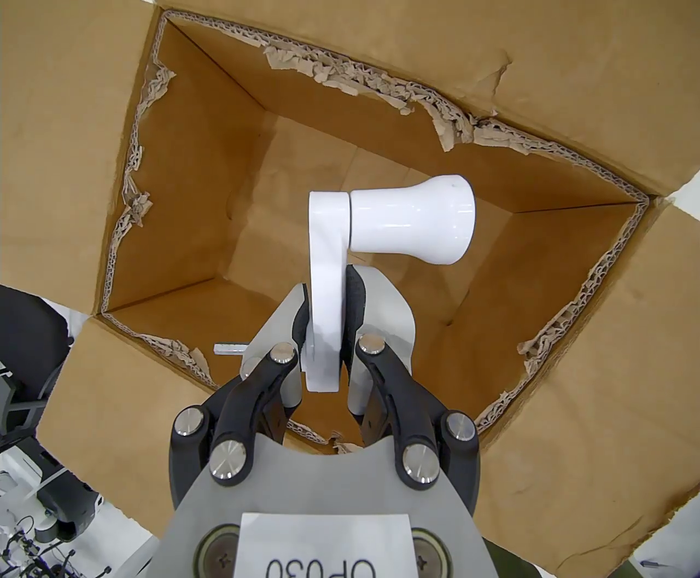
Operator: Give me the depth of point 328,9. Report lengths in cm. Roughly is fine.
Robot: 11
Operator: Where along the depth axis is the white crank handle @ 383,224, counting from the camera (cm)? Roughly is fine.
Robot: 10
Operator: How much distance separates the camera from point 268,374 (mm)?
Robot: 81
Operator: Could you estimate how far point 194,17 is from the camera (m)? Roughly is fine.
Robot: 0.14
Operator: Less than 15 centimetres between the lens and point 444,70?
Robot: Yes
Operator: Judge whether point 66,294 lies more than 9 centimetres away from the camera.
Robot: Yes
